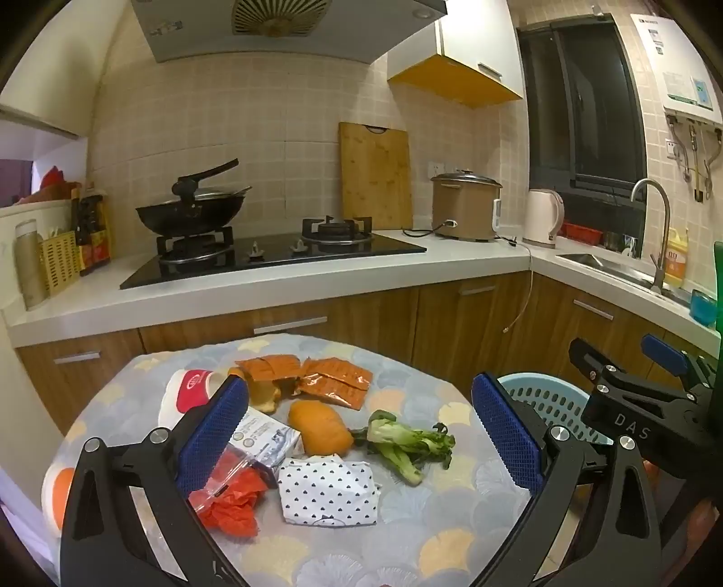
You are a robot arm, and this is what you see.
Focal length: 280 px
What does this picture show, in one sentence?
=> It shows a kitchen seen past dark gripper jaws, with a table of food scraps and packaging in front of a counter and stove.
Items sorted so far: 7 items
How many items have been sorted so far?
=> 7 items
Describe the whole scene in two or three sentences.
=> A kitchen with beige tiled walls and wooden cabinets has a white counter holding a gas stove, a wok, a cooker and a kettle. In front of it, a table with a patterned covering is strewn with wrappers, food scraps and crumpled packaging. Dark gripper jaws with blue pads reach in from the bottom and right of the view.
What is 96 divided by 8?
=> 12
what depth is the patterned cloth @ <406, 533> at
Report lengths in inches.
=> 7 inches
